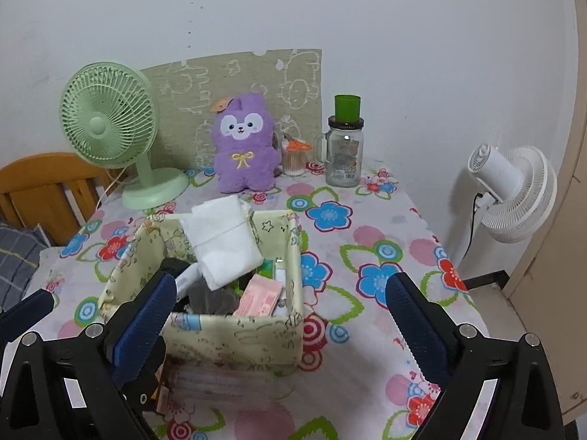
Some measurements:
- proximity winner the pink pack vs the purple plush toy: the pink pack
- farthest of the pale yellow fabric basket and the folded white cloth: the folded white cloth
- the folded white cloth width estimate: 0.07 metres
